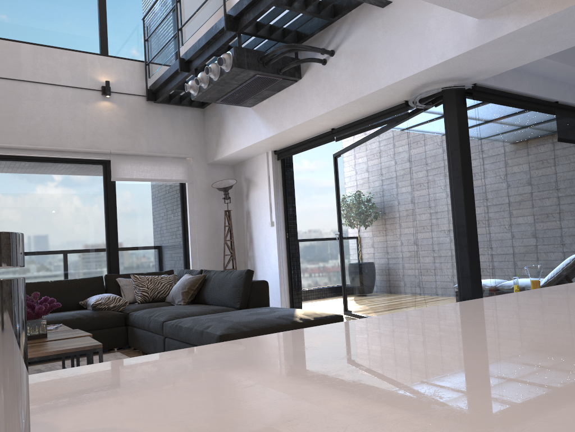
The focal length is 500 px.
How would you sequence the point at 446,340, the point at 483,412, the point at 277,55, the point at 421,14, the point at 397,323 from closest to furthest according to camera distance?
the point at 483,412, the point at 446,340, the point at 397,323, the point at 421,14, the point at 277,55

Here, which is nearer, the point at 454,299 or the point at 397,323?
the point at 397,323

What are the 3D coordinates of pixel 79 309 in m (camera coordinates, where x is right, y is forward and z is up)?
(-2.13, 5.09, -0.88)

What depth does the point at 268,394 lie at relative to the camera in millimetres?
393

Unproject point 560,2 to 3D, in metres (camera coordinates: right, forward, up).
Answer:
(1.51, 2.75, 1.22)

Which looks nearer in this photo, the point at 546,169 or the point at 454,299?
the point at 454,299

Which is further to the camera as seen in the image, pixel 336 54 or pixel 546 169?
pixel 546 169

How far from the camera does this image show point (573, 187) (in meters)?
4.91

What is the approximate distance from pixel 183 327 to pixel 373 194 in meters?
2.72

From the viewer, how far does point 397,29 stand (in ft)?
12.3

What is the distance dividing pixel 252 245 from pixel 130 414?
610cm

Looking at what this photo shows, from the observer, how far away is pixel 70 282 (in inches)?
203

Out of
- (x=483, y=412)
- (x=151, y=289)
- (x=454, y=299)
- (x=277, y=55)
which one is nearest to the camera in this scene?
(x=483, y=412)

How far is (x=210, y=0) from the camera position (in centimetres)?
473

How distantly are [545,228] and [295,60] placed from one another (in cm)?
280

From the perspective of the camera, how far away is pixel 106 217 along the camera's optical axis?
591cm

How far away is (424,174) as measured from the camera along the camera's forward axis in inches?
175

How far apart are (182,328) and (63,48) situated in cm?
402

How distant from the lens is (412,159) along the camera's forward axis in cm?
462

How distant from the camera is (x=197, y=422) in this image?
338mm

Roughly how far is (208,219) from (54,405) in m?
6.23

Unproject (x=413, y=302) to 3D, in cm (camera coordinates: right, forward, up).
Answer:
(119, 472, -74)

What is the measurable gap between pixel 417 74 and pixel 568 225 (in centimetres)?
238
